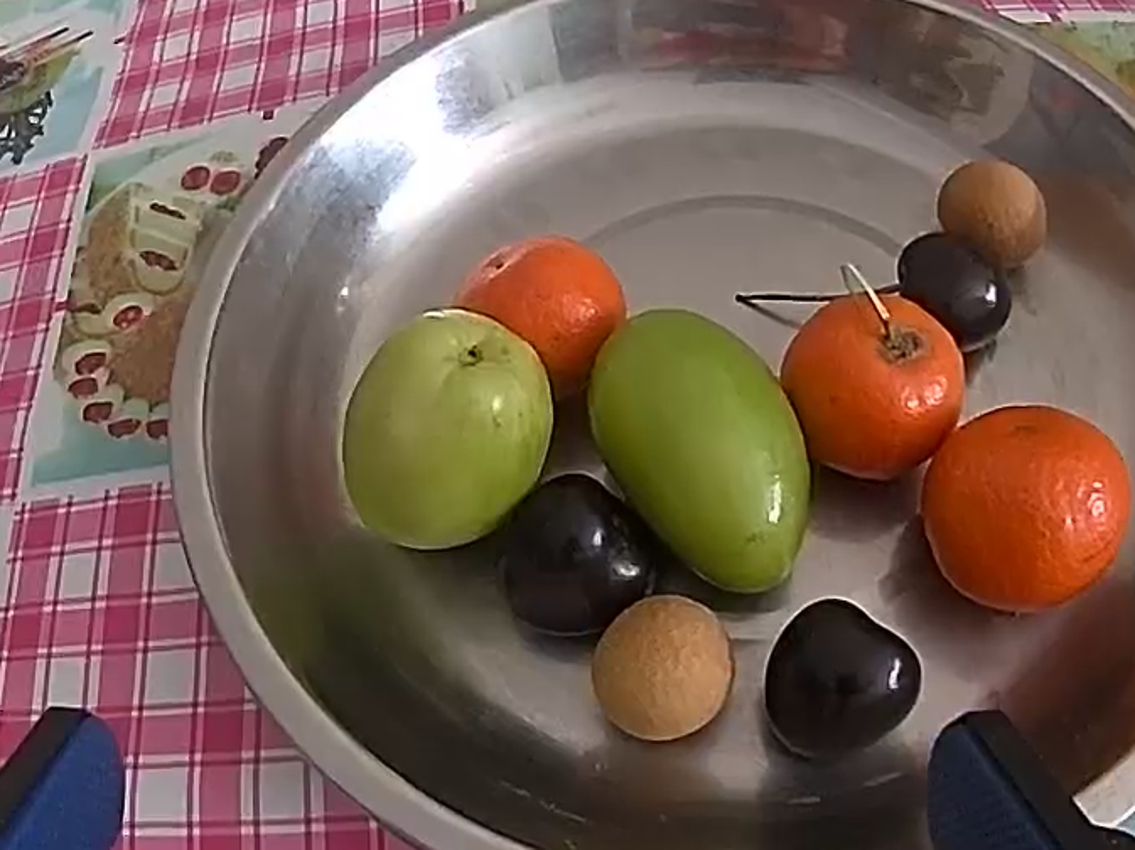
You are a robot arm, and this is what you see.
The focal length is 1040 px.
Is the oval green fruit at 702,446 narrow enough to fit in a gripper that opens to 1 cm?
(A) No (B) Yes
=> (A) No
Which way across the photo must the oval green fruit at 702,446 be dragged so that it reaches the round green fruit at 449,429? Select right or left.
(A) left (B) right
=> (A) left
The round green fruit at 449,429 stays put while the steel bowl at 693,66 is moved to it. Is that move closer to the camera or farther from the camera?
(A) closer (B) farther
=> (A) closer
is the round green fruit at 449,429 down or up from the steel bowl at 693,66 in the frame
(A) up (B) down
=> (B) down
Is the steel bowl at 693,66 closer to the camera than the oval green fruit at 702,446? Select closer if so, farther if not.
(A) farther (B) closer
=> (A) farther
